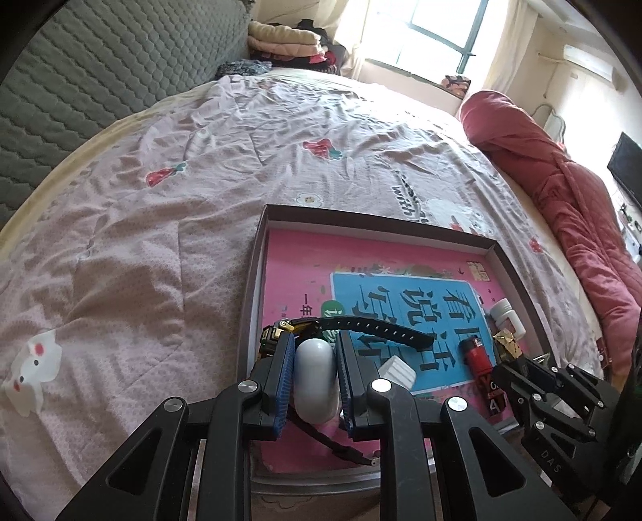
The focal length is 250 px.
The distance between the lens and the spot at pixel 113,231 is 182mm.
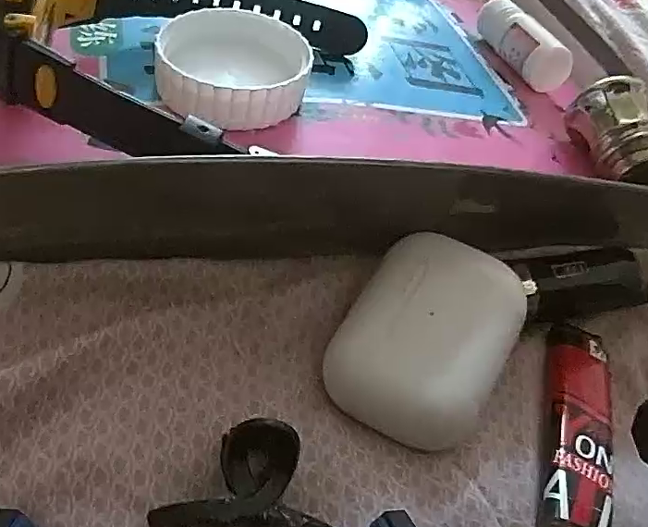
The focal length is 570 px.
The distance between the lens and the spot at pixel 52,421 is 111mm.
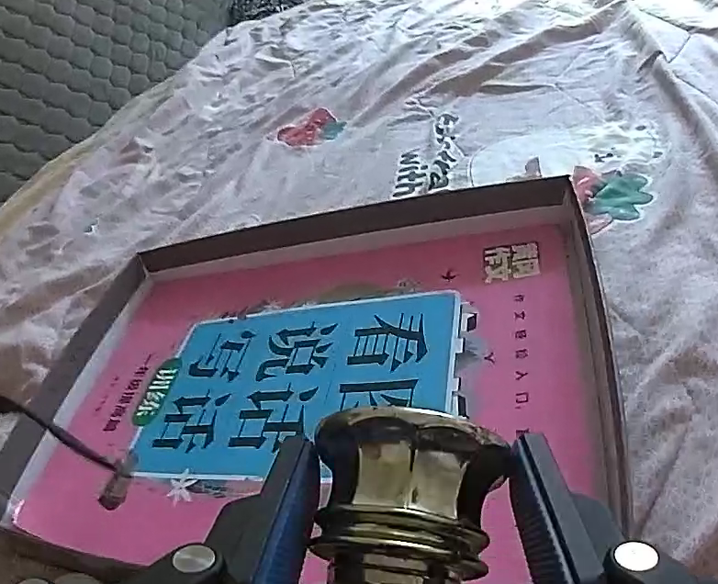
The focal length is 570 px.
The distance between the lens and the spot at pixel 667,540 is 155mm.
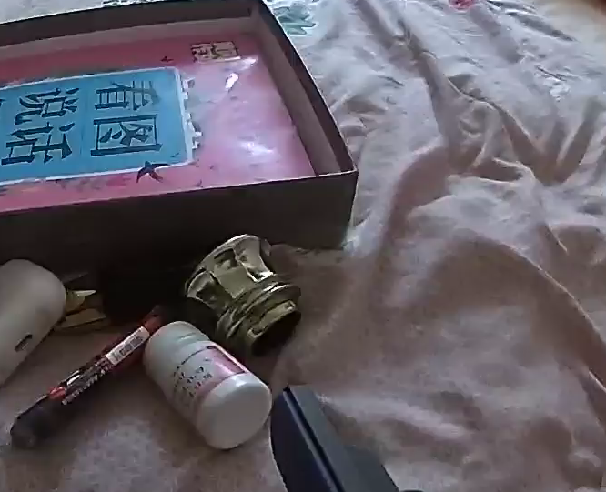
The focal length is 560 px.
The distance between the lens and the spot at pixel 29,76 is 338mm.
